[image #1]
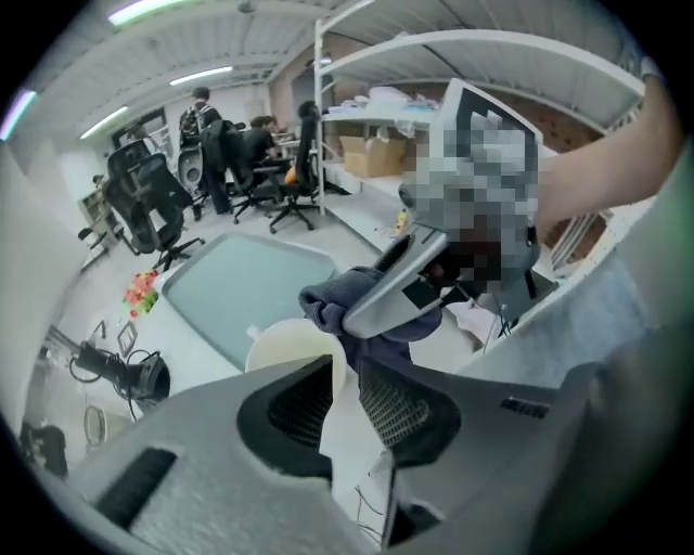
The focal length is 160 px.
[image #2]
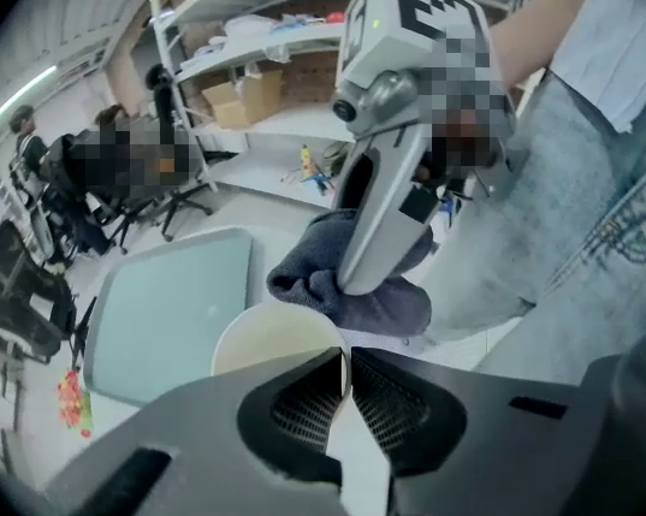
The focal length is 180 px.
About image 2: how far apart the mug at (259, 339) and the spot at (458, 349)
about 103.3cm
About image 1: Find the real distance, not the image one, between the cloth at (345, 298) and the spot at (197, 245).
about 206.1cm
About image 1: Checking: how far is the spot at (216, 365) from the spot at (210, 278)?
about 19.2cm
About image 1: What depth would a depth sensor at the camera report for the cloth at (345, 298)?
about 13.9cm
